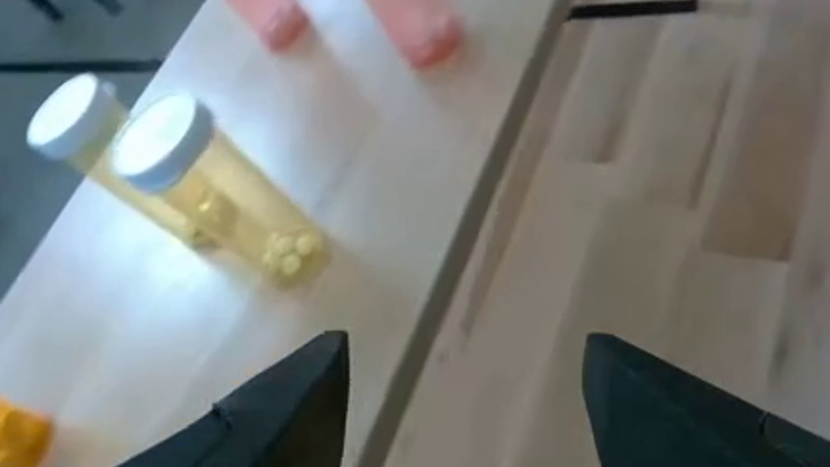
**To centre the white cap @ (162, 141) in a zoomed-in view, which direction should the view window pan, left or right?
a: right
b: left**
b

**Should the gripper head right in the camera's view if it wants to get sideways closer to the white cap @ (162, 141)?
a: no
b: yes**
a

